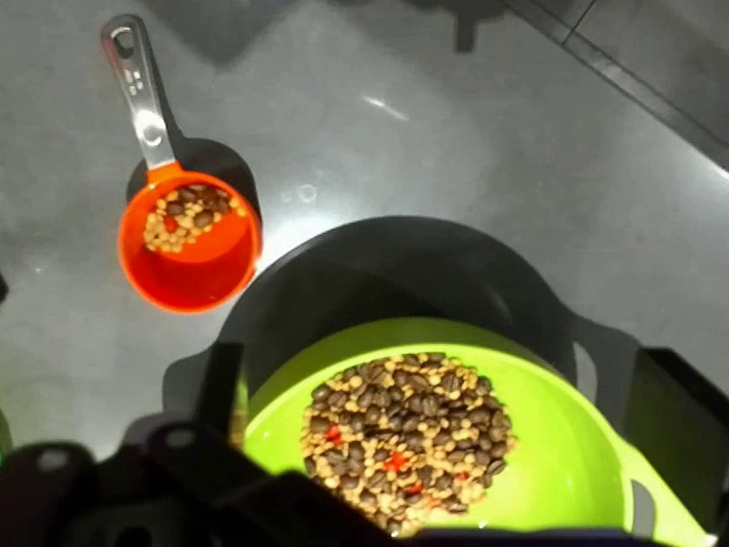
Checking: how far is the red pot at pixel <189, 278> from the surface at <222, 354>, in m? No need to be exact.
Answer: roughly 0.20m
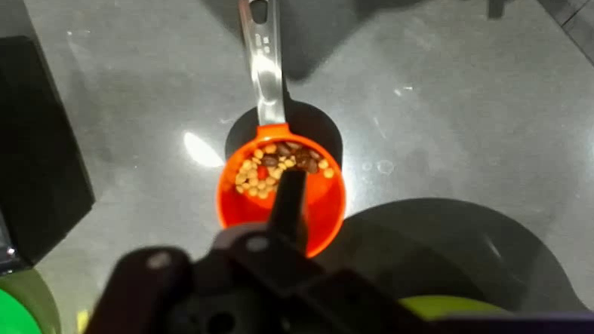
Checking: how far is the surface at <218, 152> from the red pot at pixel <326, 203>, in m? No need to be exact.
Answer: roughly 0.06m
